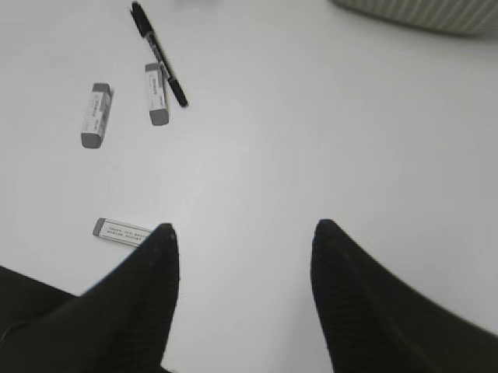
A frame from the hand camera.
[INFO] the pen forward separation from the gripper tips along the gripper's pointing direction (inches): 12.7
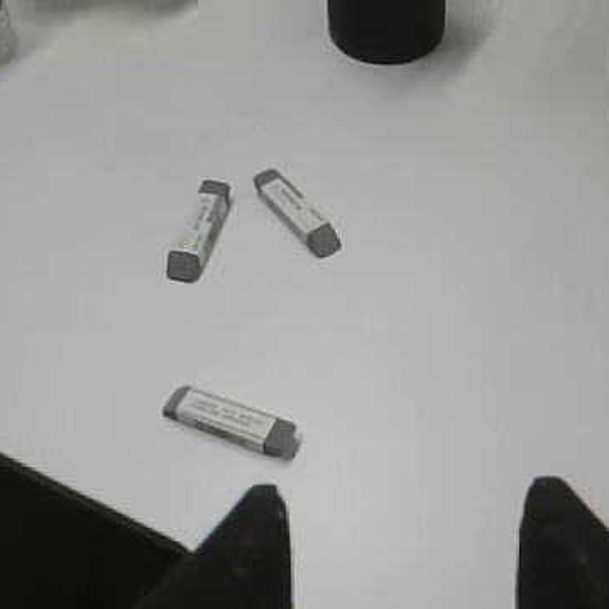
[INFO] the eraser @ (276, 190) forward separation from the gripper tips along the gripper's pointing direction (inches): 13.6
